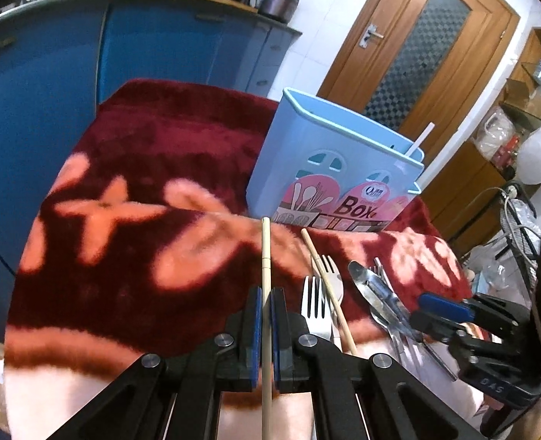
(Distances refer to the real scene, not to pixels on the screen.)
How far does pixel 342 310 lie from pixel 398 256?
13.0 centimetres

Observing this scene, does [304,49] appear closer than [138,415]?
No

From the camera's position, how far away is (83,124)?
387 millimetres

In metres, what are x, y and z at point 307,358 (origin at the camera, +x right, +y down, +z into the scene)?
(0.013, 0.048, 0.072)

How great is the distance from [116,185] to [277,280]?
174 millimetres

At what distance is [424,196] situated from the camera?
1.256 metres

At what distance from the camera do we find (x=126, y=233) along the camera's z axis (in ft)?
0.507

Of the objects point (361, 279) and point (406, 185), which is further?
point (406, 185)

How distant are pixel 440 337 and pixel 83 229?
0.942ft

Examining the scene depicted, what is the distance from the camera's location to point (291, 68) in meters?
1.296

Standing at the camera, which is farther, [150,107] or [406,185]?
[150,107]

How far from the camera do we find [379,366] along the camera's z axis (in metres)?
0.060

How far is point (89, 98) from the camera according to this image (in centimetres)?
36.0

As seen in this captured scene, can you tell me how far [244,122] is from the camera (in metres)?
0.337

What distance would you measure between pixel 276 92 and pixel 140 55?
116.6cm

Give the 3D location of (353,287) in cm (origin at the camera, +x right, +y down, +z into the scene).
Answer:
(7.6, 6.1, 20.1)

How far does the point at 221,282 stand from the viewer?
0.161 meters
